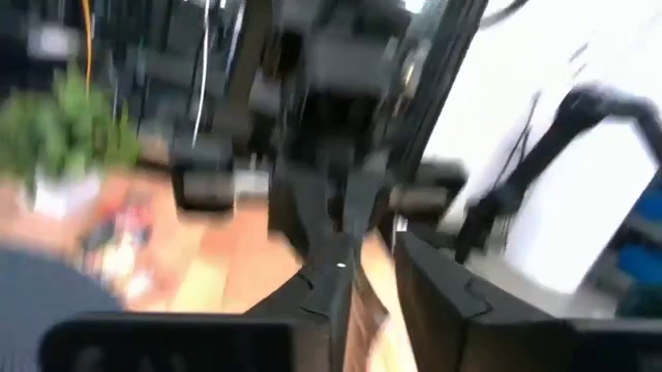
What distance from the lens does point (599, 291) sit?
3.083 metres

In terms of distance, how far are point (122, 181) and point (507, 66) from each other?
106.22 inches

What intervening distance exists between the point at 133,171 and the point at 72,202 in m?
0.175

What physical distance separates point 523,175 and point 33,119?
0.808 meters

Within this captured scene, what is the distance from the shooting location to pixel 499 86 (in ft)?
8.330

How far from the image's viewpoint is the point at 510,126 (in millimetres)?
2633

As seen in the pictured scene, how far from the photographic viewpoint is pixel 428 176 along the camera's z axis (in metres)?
0.222

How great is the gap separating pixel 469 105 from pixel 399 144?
2248mm

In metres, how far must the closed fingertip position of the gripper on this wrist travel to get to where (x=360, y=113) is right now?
0.107

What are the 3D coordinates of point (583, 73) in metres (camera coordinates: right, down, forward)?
(1.817, -0.844, 2.411)

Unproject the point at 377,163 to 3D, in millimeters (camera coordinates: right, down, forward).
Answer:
(27, -17, 215)

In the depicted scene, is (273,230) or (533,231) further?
(533,231)

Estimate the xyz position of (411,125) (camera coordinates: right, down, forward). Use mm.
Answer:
(149, -124, 648)

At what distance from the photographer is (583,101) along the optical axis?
2.012ft

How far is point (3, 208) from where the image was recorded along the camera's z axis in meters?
0.404

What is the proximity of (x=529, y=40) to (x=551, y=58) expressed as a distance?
8.31 inches

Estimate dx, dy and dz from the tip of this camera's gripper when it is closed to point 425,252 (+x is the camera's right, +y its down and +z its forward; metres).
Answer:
(0.014, -0.002, -0.021)

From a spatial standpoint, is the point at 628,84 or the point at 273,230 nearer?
the point at 273,230

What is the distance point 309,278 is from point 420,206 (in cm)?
17.8

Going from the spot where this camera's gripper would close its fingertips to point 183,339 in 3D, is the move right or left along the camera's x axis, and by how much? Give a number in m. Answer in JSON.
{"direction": "left", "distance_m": 0.026}

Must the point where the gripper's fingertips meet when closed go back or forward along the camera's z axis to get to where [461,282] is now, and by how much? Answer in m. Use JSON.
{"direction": "back", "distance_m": 0.038}

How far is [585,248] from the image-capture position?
2790 millimetres

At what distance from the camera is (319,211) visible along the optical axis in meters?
0.188

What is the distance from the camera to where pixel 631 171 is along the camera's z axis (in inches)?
104.22

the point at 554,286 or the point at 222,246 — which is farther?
the point at 554,286

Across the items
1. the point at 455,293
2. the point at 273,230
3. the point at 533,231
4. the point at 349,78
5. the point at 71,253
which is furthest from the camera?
the point at 533,231

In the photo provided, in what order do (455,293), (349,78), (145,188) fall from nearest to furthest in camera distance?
(455,293)
(349,78)
(145,188)
